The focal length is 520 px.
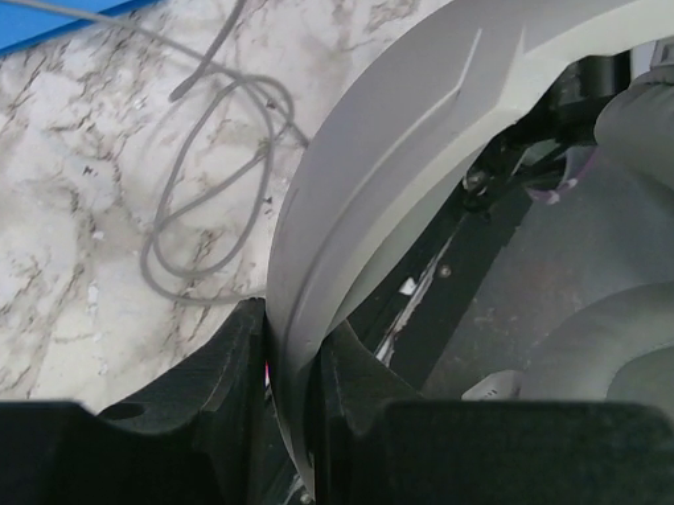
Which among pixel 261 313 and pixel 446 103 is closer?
pixel 446 103

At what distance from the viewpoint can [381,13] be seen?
0.48m

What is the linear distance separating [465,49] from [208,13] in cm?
36.1

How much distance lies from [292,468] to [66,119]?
0.33 m

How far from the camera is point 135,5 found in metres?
0.37

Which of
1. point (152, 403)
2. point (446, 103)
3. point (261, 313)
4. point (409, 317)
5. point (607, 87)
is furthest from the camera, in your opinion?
point (409, 317)

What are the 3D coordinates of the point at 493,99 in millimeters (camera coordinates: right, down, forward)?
(27, -27, 91)

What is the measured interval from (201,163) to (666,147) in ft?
1.08

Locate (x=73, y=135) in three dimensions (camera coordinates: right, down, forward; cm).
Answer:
(-18.6, -8.2, 35.4)

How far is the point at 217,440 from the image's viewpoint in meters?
0.07

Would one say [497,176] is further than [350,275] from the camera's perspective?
Yes

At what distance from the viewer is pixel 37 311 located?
0.34 meters

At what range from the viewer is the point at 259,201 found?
42.2 centimetres

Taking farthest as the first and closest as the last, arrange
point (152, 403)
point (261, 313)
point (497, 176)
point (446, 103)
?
point (497, 176) → point (261, 313) → point (446, 103) → point (152, 403)

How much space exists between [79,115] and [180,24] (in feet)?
0.35

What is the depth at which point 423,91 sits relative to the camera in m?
0.10

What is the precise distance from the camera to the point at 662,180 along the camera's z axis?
139mm

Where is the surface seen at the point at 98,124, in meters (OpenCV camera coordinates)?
(-0.171, -0.092, 0.362)

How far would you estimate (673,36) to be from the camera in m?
0.10

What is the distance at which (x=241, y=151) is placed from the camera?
415 millimetres

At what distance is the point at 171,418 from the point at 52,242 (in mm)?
333

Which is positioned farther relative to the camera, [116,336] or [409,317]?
[409,317]

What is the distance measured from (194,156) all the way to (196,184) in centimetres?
2.2
